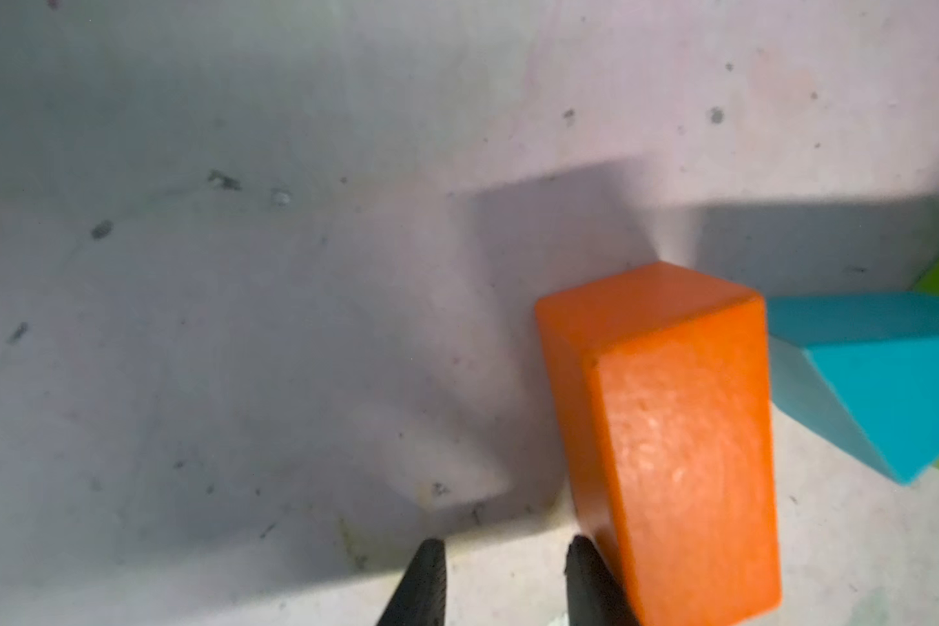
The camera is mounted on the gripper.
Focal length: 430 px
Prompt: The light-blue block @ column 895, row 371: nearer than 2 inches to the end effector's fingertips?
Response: no

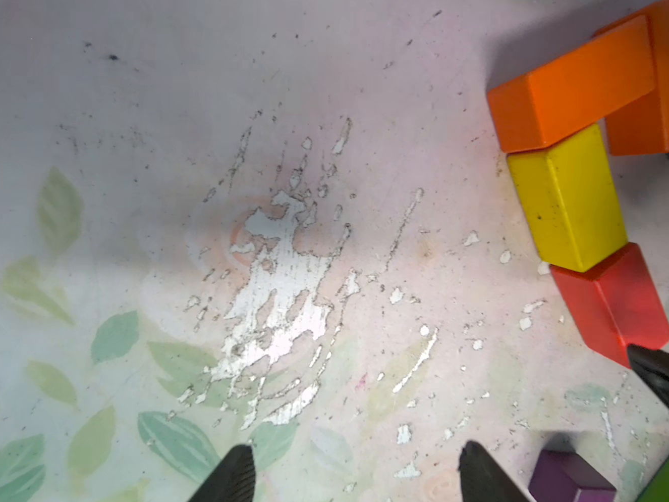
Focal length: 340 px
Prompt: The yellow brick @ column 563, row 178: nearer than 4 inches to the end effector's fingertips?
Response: no

